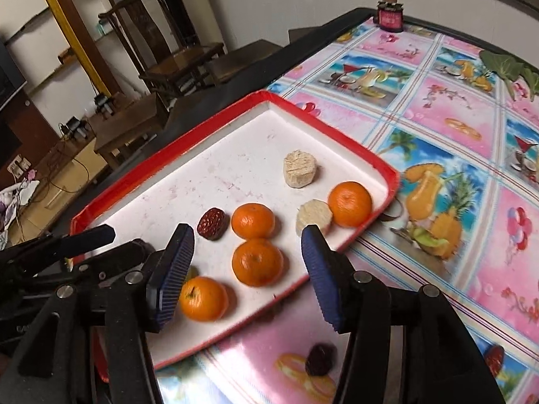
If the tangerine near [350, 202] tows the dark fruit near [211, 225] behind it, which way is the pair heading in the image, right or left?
right

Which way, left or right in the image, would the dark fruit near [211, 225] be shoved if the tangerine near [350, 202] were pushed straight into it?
left

